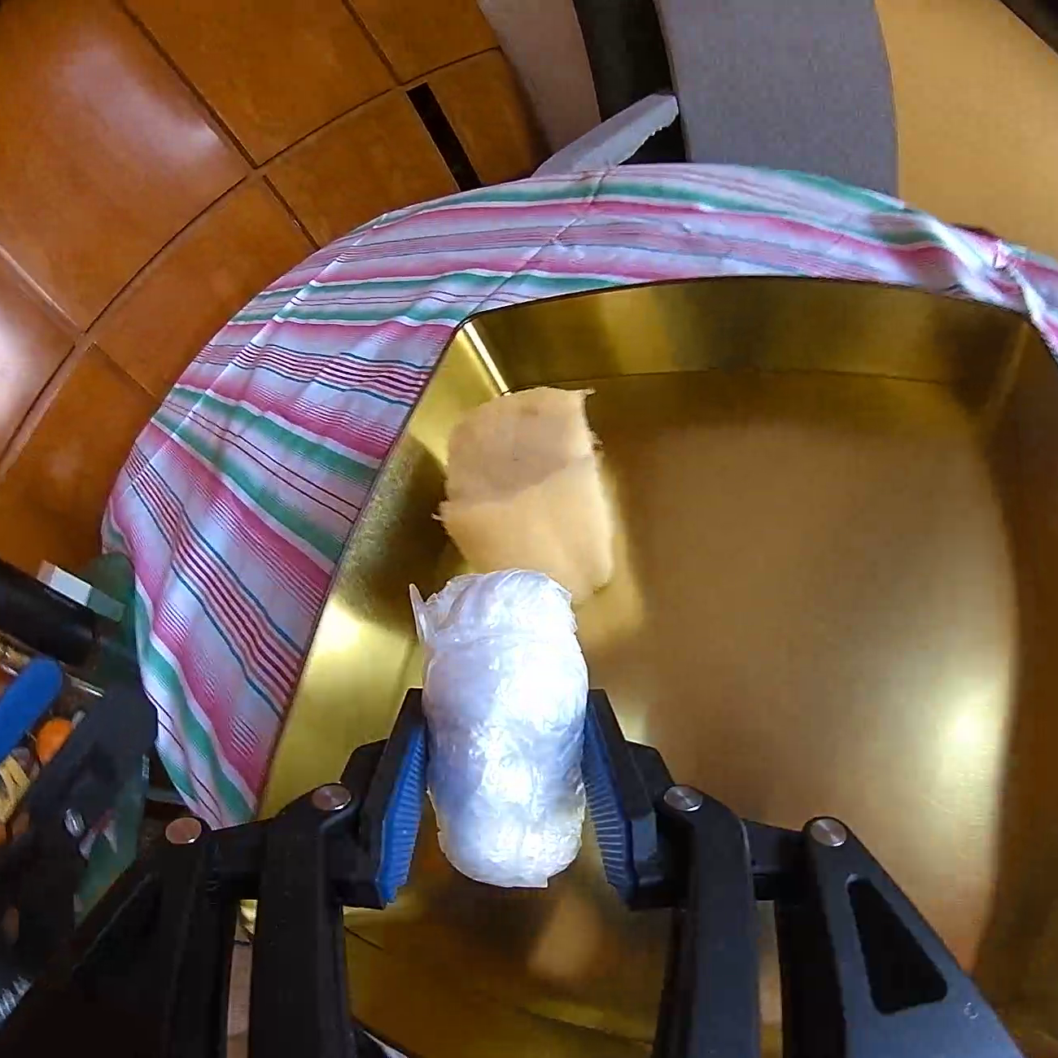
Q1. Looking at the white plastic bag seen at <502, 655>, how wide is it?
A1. ~1.3 inches

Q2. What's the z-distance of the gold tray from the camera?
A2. ~5.4 inches

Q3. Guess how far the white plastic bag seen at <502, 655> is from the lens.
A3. ~3.9 inches

